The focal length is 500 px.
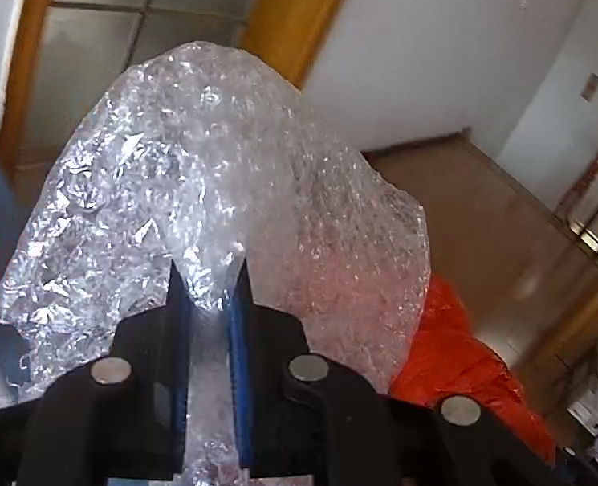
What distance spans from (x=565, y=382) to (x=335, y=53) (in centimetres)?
163.9

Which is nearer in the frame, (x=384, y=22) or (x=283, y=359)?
(x=283, y=359)

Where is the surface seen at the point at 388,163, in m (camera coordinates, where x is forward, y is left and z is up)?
(2.841, -0.528, 0.450)

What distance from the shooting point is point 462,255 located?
243.0cm

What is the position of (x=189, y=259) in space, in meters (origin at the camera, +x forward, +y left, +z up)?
(0.113, 0.025, -0.004)

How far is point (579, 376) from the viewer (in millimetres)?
1722

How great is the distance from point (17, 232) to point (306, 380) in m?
0.31

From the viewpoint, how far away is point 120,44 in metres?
1.35

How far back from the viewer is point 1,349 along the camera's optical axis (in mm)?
249

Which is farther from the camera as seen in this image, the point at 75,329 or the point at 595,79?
the point at 595,79

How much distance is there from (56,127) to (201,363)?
154.8cm

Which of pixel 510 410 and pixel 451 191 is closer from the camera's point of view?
pixel 510 410

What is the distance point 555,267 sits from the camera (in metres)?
2.98

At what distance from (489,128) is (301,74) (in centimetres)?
334.4

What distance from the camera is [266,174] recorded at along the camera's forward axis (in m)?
0.13

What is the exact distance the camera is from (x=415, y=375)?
0.768 ft

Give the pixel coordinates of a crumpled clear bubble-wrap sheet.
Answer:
(211, 192)

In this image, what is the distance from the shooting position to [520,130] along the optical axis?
16.437 ft
